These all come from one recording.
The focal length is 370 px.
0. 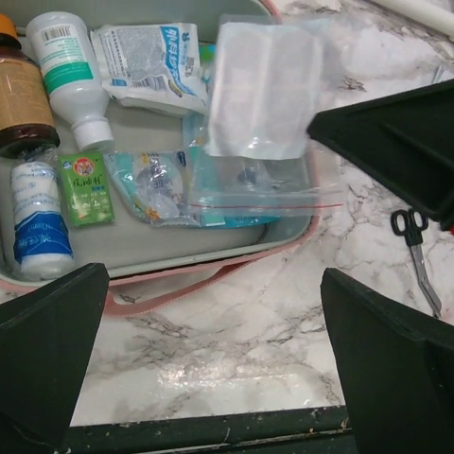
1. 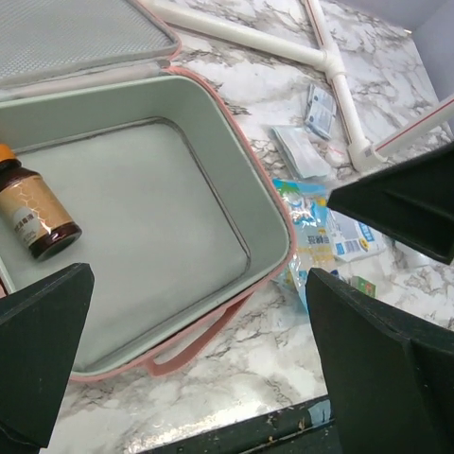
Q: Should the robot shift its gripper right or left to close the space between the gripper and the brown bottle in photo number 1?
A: left
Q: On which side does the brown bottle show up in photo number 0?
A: left
